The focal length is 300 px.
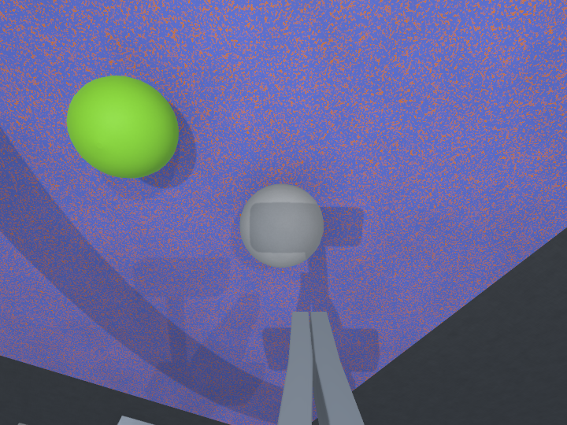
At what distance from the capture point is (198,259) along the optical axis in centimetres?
26.3

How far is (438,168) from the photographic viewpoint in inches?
8.27

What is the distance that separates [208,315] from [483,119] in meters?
0.281

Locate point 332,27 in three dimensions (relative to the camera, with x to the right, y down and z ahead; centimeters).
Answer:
(2.8, -10.3, 16.9)

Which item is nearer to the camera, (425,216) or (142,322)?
(425,216)

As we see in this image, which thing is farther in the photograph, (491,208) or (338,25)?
(491,208)

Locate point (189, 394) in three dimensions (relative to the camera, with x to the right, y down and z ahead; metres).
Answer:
(-0.119, 0.230, 0.382)

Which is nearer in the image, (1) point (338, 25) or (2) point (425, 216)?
(1) point (338, 25)

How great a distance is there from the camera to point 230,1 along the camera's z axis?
0.540ft

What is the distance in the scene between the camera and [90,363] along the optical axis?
1.162 ft

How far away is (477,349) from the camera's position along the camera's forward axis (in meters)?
1.513

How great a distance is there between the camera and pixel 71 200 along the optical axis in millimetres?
236

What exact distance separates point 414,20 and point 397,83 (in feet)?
0.107

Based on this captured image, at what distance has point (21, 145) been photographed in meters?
0.214

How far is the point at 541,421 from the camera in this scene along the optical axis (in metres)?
1.851

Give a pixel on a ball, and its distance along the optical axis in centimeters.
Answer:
[281,225], 17.8 centimeters

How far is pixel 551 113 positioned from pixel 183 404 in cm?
47.8

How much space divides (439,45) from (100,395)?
247.8 centimetres
